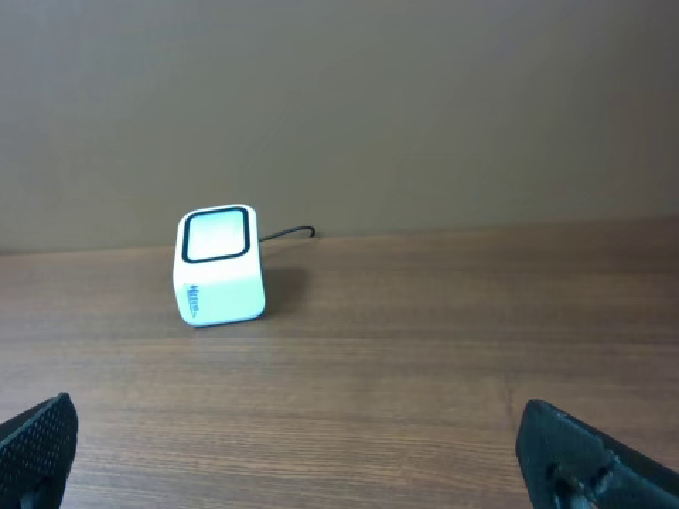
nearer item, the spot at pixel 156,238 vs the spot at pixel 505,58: the spot at pixel 505,58
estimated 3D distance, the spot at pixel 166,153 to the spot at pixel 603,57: 53 centimetres
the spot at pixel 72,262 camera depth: 64 centimetres
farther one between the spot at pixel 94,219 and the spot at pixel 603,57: the spot at pixel 94,219
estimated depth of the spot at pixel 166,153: 60 centimetres
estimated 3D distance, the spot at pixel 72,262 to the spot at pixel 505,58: 63 centimetres
